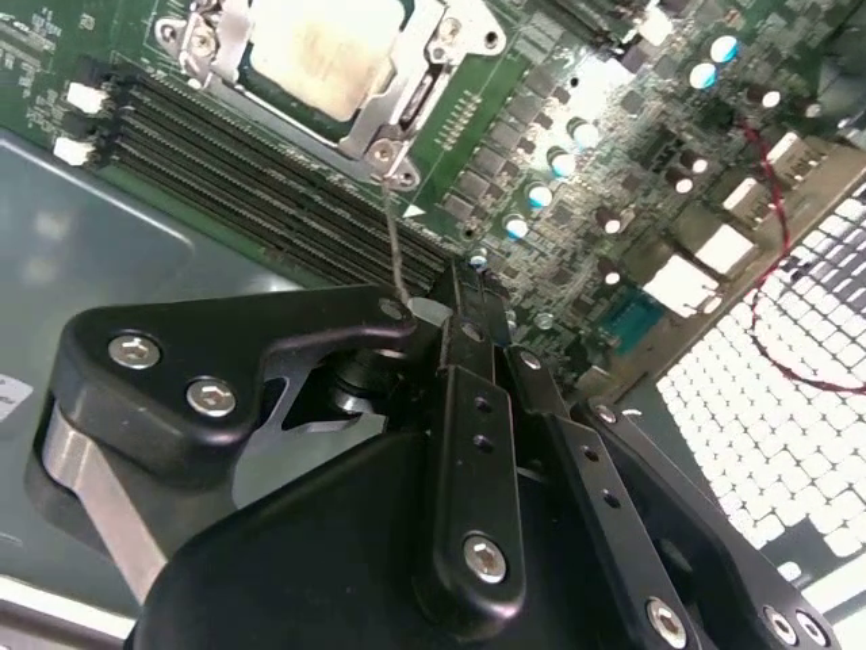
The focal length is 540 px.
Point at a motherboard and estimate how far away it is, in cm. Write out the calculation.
Pixel: (560, 142)
Edge pixels: (134, 196), (843, 196)
Span in the image = 843 - 134 = 709 px
Actual span ≈ 24.9 cm
Depth = focal length · actual span / span in the image = 540 · 24.9 / 709 = 19.0 cm
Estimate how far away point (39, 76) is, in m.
0.189
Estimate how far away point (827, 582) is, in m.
0.121
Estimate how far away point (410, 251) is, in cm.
21.7
